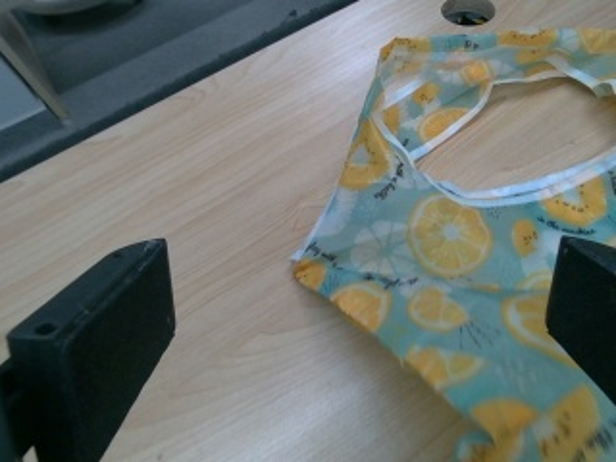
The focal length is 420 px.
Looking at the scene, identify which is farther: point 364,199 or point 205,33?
point 205,33

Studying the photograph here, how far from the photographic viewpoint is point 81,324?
0.202 ft

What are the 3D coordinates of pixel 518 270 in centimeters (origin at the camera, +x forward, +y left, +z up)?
(25.3, -12.9, -2.4)

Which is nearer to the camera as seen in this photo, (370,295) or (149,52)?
(370,295)

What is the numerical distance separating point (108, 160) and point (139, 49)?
4.030ft

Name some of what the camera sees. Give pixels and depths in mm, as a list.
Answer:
- grey floor (195, 49): 1338 mm

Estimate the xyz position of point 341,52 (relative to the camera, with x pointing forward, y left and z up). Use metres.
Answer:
(0.376, -0.031, 0.161)

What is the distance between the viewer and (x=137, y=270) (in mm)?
80

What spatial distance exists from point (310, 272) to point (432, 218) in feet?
0.270

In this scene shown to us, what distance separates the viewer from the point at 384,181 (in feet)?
0.832

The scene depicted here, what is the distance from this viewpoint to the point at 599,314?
3.16 inches

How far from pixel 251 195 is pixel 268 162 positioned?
0.104ft

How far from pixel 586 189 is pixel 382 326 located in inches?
6.89

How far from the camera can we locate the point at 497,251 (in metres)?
0.262

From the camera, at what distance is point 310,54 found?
0.380 meters

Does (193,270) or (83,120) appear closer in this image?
(193,270)

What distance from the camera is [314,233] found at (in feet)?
0.888

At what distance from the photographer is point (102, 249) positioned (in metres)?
0.296
